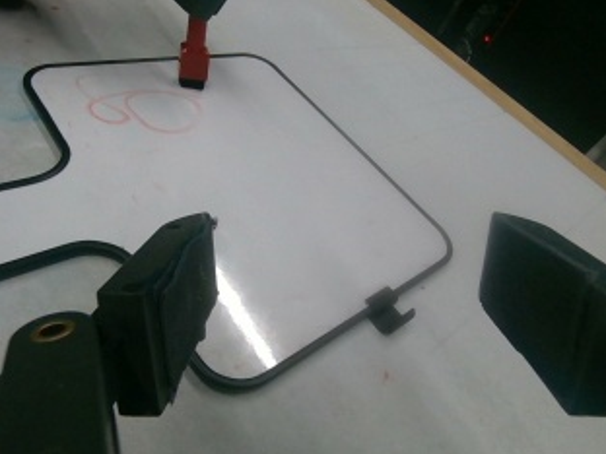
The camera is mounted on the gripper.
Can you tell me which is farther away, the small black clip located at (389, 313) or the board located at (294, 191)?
The board.
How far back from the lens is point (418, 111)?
344mm.
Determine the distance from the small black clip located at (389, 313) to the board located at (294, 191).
81mm.
